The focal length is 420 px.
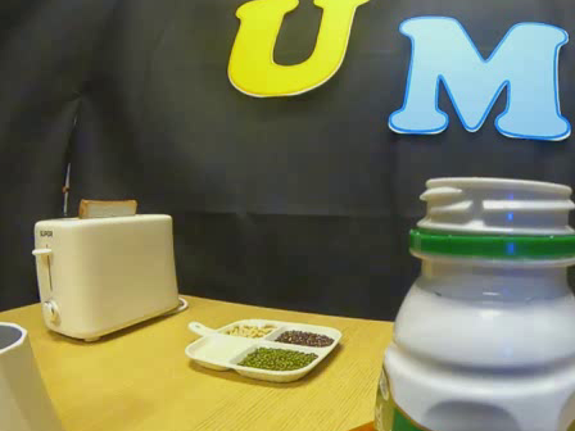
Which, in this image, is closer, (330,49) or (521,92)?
(521,92)

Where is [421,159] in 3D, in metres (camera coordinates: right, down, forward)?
(0.229, -0.115, 0.709)

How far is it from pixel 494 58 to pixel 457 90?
10.5cm

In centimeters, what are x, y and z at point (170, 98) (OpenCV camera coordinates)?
(-30.1, -30.4, 93.1)

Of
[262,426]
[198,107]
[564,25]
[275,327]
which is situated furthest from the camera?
[198,107]

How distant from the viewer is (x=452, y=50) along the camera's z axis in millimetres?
698

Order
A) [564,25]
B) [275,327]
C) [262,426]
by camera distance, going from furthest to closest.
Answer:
1. [564,25]
2. [275,327]
3. [262,426]

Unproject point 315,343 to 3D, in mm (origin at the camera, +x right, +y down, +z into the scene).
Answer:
(23, 155, 440)

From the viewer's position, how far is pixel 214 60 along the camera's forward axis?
89.5cm

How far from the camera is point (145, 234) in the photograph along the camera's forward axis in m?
0.586

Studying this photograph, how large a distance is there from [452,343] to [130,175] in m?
0.990

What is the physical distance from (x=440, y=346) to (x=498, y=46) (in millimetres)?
786

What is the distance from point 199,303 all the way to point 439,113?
56.8cm

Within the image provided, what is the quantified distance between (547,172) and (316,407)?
23.31 inches

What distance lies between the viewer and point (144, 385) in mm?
363

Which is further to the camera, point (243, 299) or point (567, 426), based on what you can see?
point (243, 299)

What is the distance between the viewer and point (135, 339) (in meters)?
0.519

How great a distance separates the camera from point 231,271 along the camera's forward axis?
0.843 metres

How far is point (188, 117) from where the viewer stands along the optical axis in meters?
0.905

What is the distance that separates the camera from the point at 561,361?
0.222ft

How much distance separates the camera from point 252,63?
2.811 feet

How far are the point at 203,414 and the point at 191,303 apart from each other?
451 millimetres
